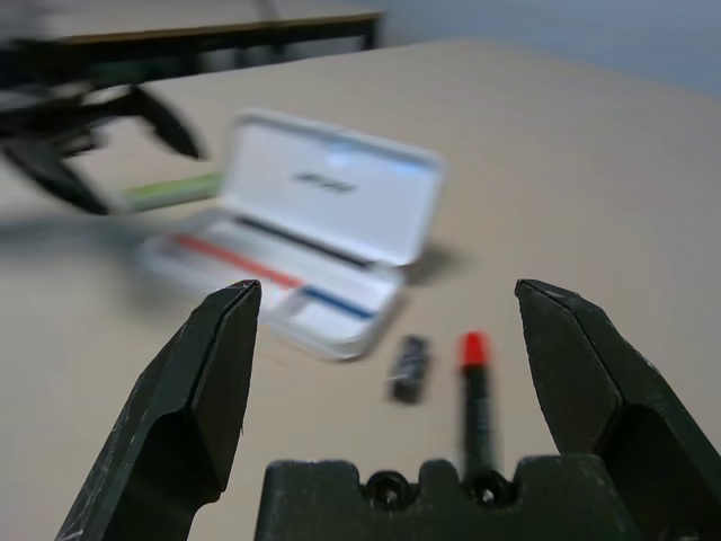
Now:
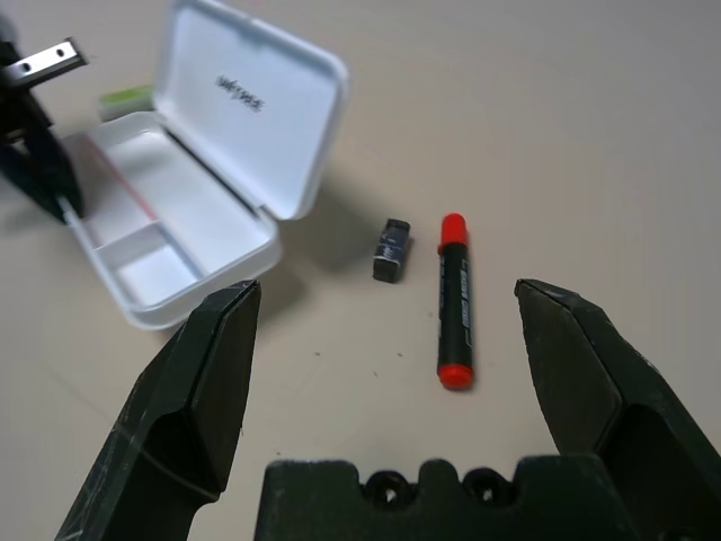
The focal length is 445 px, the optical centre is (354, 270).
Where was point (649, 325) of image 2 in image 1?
hidden
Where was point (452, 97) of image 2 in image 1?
[467, 211]
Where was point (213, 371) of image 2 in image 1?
on the gripper
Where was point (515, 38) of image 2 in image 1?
[524, 159]
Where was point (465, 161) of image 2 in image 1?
[483, 275]
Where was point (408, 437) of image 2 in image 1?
out of view
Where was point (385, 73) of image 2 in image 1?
hidden
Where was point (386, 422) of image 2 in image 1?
out of view
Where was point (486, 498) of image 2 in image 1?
on the gripper
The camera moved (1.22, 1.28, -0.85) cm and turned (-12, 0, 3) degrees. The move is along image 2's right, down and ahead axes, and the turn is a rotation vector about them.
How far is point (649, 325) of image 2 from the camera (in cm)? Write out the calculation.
Same point in image 1: hidden, so can't triangulate
Depth ≈ 25.7 cm
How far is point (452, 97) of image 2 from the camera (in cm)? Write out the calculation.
Same point in image 1: (467, 211)
Lens distortion: small
Without the rotation = (467, 211) rotated by (12, 0, -3) degrees = (467, 106)
Disparity in x = 467 - 452 = 15 px
Pixels from centre = 467 - 354 = 113 px
Depth = (focal length · move right - pixels from centre · move ahead) / disparity = (445 · 1.22 - 113 · (-0.85)) / 15 = (542.9 - (-96.05)) / 15 = 638.95 / 15 = 42.6 cm
